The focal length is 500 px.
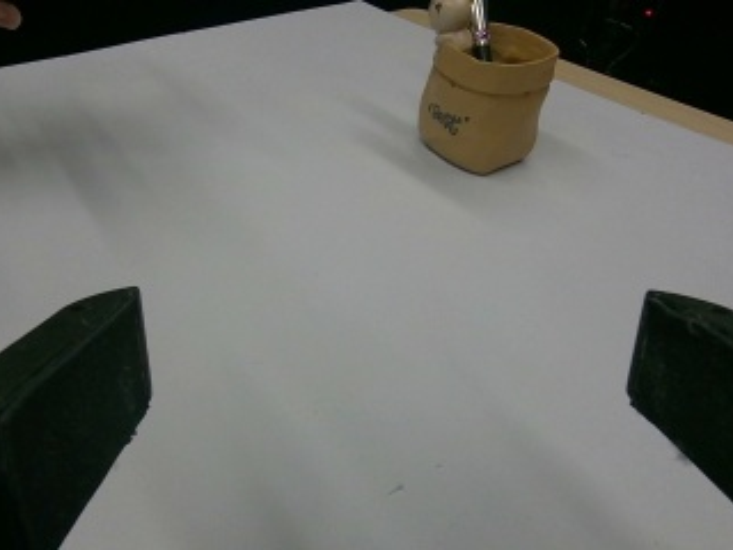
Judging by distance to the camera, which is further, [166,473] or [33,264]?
[33,264]

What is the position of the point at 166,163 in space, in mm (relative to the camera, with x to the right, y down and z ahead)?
(-141, -78, 343)

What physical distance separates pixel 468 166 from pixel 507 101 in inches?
1.94

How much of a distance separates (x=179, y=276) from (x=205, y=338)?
0.159 feet

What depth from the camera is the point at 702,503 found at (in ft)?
0.609

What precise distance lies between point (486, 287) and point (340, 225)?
0.306 feet

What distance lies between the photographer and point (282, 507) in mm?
177

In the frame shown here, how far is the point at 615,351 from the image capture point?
0.236m

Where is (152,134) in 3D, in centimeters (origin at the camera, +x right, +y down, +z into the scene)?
(-16.4, -10.8, 37.3)

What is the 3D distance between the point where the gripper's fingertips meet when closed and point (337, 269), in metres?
0.159

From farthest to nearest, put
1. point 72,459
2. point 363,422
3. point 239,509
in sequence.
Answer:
point 363,422
point 239,509
point 72,459

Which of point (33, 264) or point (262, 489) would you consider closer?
point (262, 489)

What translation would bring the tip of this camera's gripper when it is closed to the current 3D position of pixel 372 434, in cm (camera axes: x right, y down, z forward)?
(-0.2, 5.5, 8.7)

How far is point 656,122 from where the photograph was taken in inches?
16.37

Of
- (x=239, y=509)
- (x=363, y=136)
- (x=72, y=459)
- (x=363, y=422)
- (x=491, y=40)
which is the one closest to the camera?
(x=72, y=459)

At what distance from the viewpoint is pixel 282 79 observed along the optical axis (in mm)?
457

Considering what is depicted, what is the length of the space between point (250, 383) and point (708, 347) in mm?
175

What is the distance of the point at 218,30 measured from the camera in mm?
550

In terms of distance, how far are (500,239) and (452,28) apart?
0.446 ft

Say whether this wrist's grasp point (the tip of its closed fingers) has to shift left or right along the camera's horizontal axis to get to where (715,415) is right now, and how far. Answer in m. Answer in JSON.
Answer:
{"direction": "right", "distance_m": 0.048}

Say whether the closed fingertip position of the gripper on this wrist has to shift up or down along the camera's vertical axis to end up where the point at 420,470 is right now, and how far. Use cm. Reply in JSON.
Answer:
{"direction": "down", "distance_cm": 6.6}

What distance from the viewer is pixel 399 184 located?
0.334 m

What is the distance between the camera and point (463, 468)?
19.1 centimetres

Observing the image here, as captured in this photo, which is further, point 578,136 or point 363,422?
point 578,136

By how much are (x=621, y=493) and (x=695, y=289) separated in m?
0.136

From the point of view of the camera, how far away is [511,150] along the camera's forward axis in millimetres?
337

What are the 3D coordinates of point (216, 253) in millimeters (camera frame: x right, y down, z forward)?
(-85, -12, 276)
